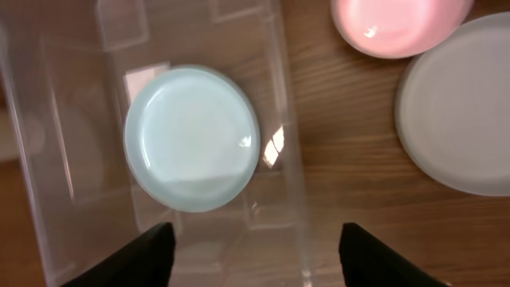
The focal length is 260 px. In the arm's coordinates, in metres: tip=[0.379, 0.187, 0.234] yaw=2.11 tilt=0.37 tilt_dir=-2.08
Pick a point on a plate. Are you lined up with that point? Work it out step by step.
Plate: at (192, 134)
Going straight down, the gripper lands at: (290, 148)
Offset right in the image: about -0.126 m
Offset up in the image: about 0.019 m
Image right, in the arm's axes = (cos(yaw), sin(yaw)) = (cos(2.11), sin(2.11)) = (-0.513, 0.858)
Image up, in the arm's axes = (-sin(yaw), cos(yaw)) = (-0.858, -0.513)
Move = offset right * image right + offset up * image up = -0.126 * (-0.513, 0.858) + 0.019 * (-0.858, -0.513) = (0.048, -0.118) m
Target = tip + move = (0.379, 0.187) + (0.048, -0.118) = (0.427, 0.069) m
Distance to move = sqrt(0.048^2 + (-0.118)^2) = 0.127 m
Lined up (within 0.02 m)? 0.127 >= 0.02, so no
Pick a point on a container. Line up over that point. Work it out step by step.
Container: at (76, 44)
Going straight down, the gripper lands at: (290, 148)
Offset right in the image: about -0.282 m
Offset up in the image: about 0.138 m
Image right, in the arm's axes = (cos(yaw), sin(yaw)) = (cos(2.11), sin(2.11)) = (-0.513, 0.858)
Image up, in the arm's axes = (-sin(yaw), cos(yaw)) = (-0.858, -0.513)
Move = offset right * image right + offset up * image up = -0.282 * (-0.513, 0.858) + 0.138 * (-0.858, -0.513) = (0.026, -0.313) m
Target = tip + move = (0.379, 0.187) + (0.026, -0.313) = (0.405, -0.126) m
Distance to move = sqrt(0.026^2 + (-0.313)^2) = 0.314 m
Lined up to begin with (within 0.02 m)? 0.314 >= 0.02, so no
